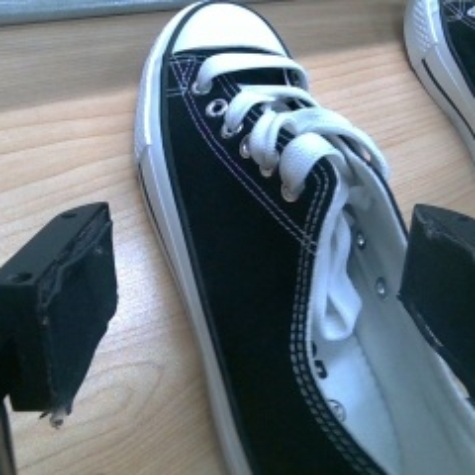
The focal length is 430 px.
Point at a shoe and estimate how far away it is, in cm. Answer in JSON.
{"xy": [240, 153], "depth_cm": 16.5}
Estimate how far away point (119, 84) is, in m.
0.233
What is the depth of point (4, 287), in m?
0.069
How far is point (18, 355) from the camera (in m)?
0.073
